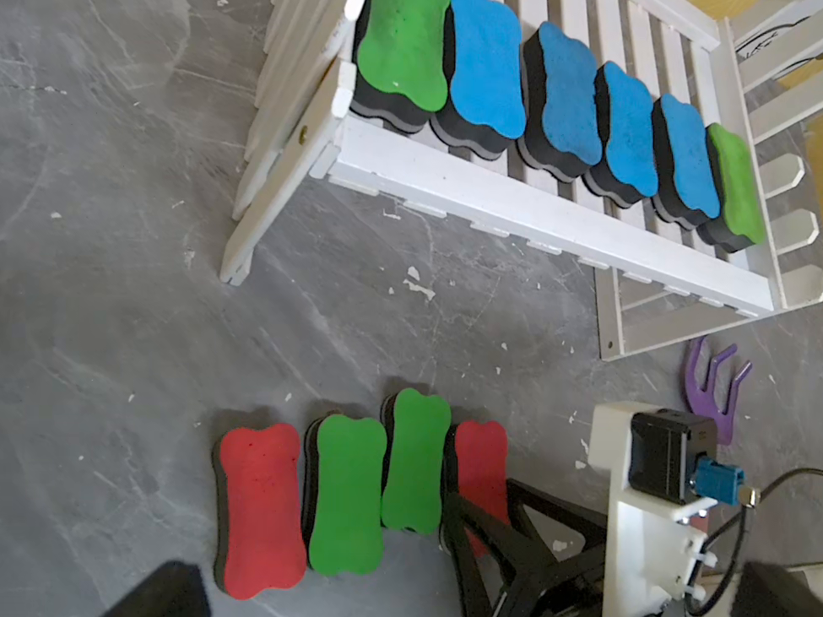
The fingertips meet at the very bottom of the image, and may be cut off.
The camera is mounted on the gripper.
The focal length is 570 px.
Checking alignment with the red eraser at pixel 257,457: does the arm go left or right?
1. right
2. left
2.
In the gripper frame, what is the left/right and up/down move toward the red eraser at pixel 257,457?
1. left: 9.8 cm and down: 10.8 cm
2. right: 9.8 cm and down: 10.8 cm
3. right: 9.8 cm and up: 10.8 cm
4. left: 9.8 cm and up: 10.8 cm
1.
